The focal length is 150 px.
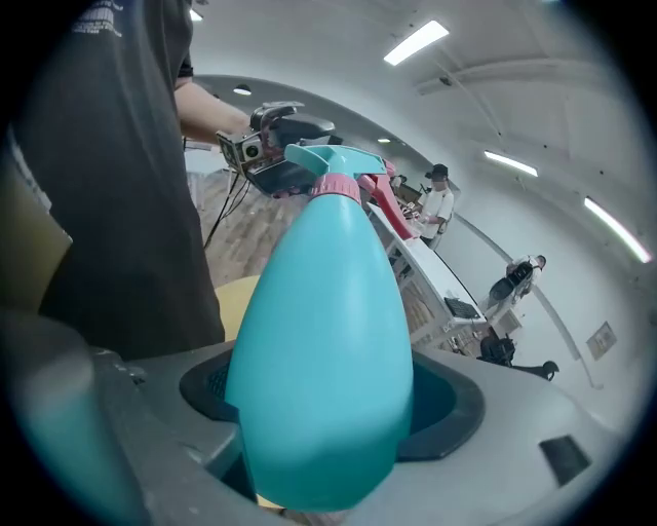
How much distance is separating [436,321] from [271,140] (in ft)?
3.87

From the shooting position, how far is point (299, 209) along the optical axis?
3.14m

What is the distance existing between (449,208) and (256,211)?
281.1cm

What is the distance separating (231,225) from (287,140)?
219.1cm

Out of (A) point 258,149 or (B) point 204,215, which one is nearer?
(A) point 258,149

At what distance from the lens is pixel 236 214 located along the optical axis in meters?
2.19

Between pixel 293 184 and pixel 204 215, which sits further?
pixel 204 215

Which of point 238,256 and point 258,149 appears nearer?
point 258,149

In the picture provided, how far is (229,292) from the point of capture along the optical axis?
0.43m

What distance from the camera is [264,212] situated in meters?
2.53

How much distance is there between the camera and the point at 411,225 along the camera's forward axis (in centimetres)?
129.9

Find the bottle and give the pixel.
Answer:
(322, 349)

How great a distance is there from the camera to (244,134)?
0.583 feet

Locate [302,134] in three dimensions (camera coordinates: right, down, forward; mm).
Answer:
(-32, -173, 173)

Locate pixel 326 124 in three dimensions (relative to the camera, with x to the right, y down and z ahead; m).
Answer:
(0.001, -0.173, 0.158)

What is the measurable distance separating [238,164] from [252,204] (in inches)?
109.68

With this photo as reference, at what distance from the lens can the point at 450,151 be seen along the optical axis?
315.2cm

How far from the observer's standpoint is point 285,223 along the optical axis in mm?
2499
